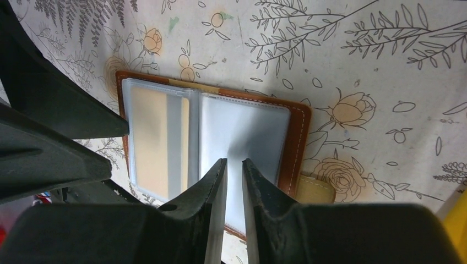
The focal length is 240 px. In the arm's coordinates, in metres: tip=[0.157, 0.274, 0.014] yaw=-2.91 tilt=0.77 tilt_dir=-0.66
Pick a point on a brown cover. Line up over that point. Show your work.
Brown cover: pixel (300, 110)
Where the gripper would land: (238, 161)
Offset right in the picture ≈ 0.036 m
Offset up in the picture ≈ 0.036 m
Picture right, in the arm's axes = (cos(yaw), sin(yaw)) = (cos(-2.91), sin(-2.91)) = (-0.973, -0.230)
Picture up, in the arm's axes = (-sin(yaw), cos(yaw)) = (0.230, -0.973)
Move = offset right × picture right + offset up × picture up = 0.036 × (-0.973, -0.230) + 0.036 × (0.230, -0.973) = (-0.027, -0.043) m
Target = tip + move = (0.157, 0.274) + (-0.027, -0.043) = (0.130, 0.231) m
Length of the move = √((-0.027)² + (-0.043)²) = 0.051 m
Already lined up (within 0.02 m)? 0.051 ≥ 0.02, so no
